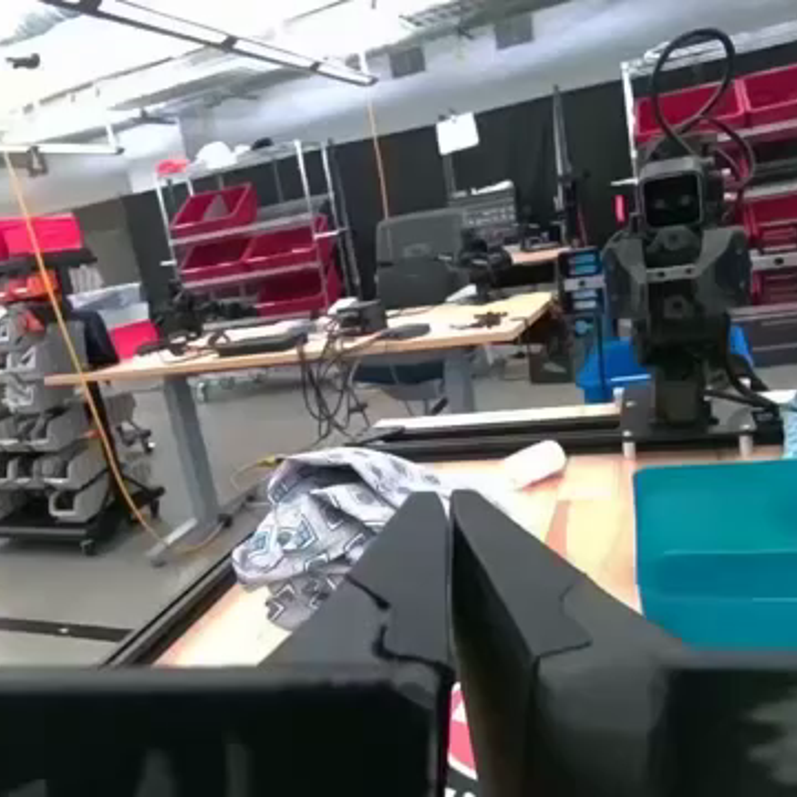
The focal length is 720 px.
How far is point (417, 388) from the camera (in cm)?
283.4
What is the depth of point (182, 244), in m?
5.029
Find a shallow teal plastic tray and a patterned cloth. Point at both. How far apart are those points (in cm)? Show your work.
Shallow teal plastic tray: pixel (773, 567), depth ≈ 47.8 cm
Patterned cloth: pixel (342, 488), depth ≈ 46.9 cm
Difference in the image plane ≈ 29.5 cm
Depth difference = 47.8 − 46.9 = 0.9 cm
Total distance = √(difference in the image plane² + depth difference²) = √(29.5² + 0.9²) = 29.5 cm
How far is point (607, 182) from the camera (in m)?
4.058
